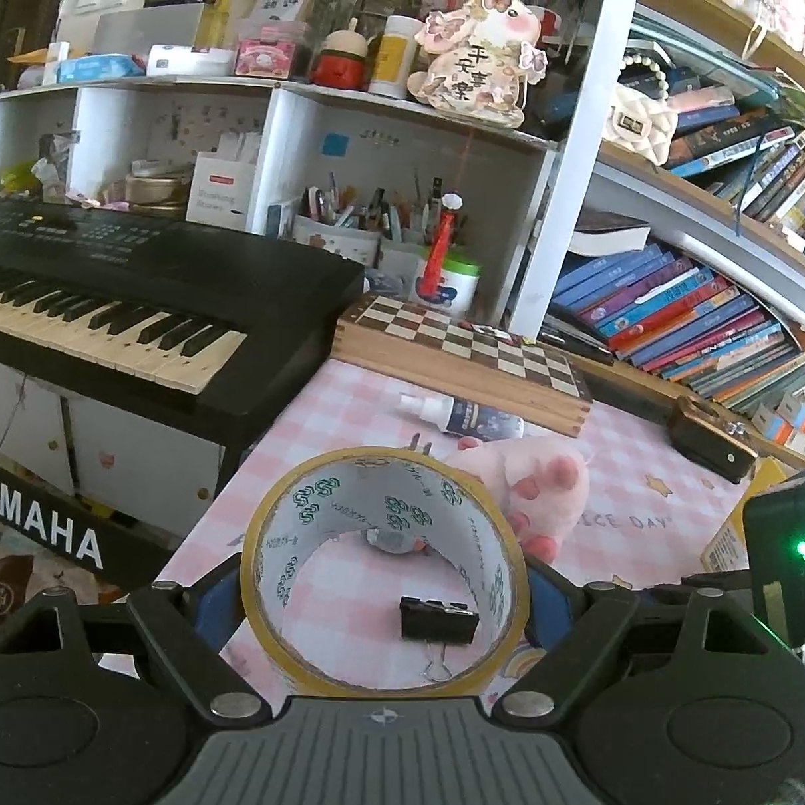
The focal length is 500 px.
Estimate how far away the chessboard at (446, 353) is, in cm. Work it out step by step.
True span ≈ 28.3 cm
Opposite edges: (340, 318), (591, 401)
Span in pixels = √((591 - 340)² + (401 - 318)²) = 264 px
Distance = focal length × true span / span in pixels = 500 × 28.3 / 264 = 53.6 cm
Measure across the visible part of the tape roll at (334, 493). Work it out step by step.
True span ≈ 7.3 cm
Opposite edges: (240, 572), (525, 572)
Span in pixels = 525 - 240 = 285 px
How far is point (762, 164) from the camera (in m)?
0.485
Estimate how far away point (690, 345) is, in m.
0.650
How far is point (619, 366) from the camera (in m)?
0.667
